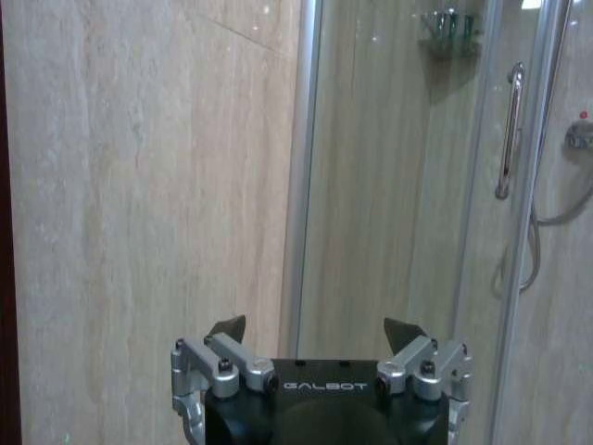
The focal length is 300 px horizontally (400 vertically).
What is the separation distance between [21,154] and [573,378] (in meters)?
1.492

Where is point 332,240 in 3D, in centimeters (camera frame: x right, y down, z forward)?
(6.9, 2.5, 66.7)

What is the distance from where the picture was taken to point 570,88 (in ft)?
3.359

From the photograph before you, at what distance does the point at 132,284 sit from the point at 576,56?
54.85 inches

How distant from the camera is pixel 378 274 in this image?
0.599 metres

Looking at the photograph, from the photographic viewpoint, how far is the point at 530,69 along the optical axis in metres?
0.458

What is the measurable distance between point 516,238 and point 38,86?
0.695m

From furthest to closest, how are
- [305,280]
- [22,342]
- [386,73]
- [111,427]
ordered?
[305,280] > [386,73] > [111,427] > [22,342]

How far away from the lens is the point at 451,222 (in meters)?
0.516

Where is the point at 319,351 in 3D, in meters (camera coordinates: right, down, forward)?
(0.042, 0.218, 0.695)

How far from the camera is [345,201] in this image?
2.113ft

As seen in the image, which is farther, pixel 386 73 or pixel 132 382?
pixel 386 73

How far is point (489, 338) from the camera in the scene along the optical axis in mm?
496

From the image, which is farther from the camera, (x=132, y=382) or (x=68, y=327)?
(x=132, y=382)

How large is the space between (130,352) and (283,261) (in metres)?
0.347

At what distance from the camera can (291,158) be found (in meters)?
0.708

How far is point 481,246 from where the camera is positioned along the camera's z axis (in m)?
0.492

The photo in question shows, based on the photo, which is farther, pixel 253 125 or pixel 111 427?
pixel 253 125

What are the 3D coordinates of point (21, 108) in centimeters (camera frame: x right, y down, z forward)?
(-34.3, -10.8, 37.1)

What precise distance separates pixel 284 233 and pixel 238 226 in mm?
134

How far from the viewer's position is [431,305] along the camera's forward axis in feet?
1.767

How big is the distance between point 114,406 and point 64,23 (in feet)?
1.410

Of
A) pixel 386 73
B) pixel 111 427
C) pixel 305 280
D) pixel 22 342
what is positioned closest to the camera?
pixel 22 342
